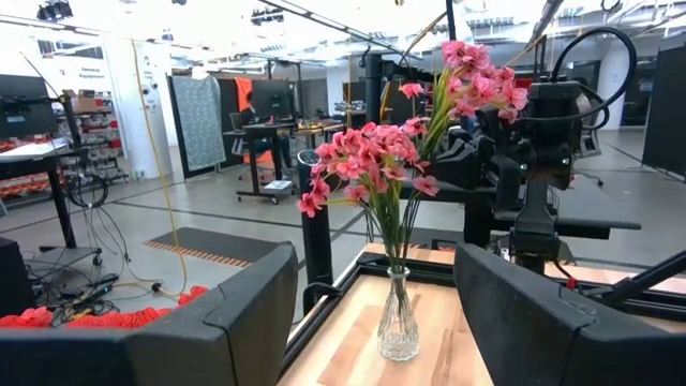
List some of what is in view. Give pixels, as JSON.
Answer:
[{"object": "clear vase", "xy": [397, 321]}]

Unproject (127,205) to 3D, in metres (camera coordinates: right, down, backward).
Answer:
(-2.923, 0.117, -4.598)

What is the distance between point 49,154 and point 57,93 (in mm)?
556

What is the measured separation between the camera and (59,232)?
135.25 inches

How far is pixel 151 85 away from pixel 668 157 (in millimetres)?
7442

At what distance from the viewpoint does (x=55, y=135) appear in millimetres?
2707

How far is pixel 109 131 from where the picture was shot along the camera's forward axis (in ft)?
17.47

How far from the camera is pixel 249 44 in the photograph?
18.716 ft

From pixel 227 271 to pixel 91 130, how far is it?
409.1 cm

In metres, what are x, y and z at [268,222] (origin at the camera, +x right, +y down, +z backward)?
(-0.851, 0.284, -3.815)

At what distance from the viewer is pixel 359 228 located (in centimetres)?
350.1

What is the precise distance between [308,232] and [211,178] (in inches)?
180.38

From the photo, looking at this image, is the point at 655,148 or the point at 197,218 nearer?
the point at 197,218

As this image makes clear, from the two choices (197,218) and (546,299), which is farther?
(197,218)

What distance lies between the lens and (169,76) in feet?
17.15

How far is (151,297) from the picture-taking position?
7.977 ft

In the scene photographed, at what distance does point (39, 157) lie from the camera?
7.855ft

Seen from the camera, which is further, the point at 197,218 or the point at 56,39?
the point at 56,39
